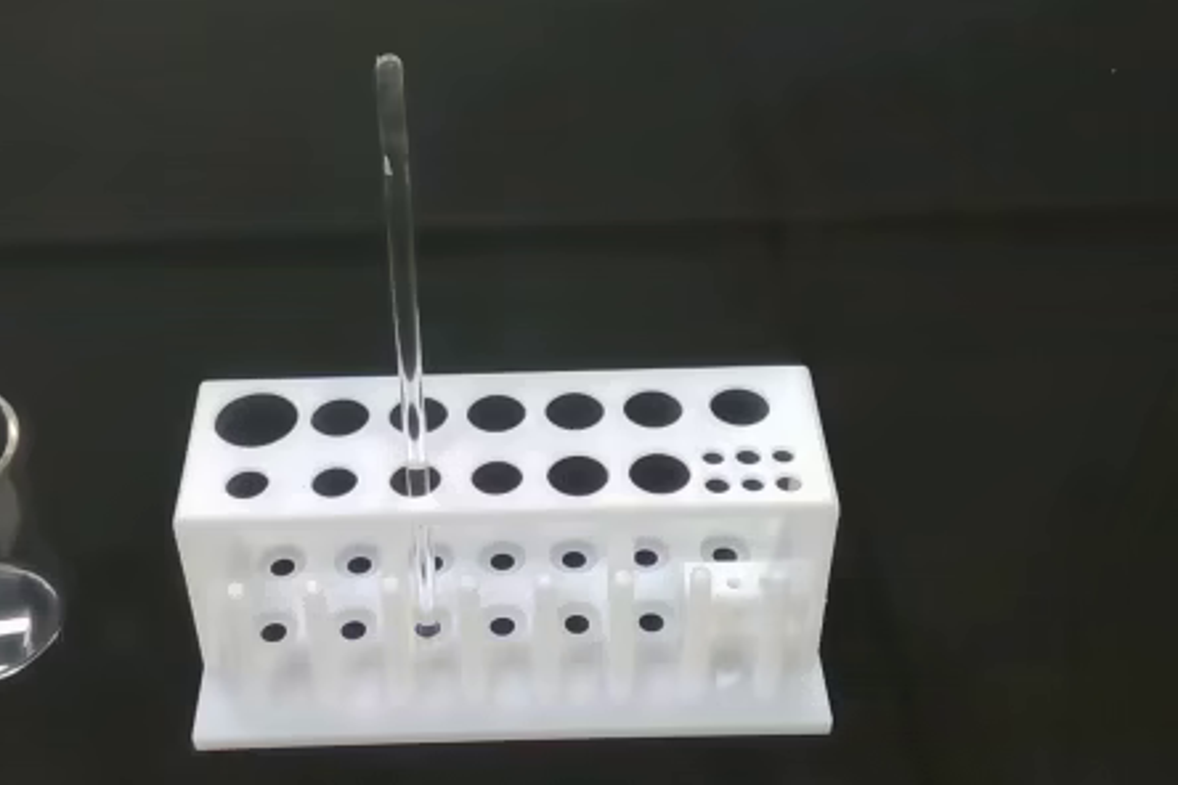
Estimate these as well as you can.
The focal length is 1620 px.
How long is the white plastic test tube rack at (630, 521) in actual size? Looks like 22.6 centimeters.
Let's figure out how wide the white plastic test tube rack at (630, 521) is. Maybe 13.2 centimeters.
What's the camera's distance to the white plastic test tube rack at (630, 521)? About 55.5 centimeters from the camera.
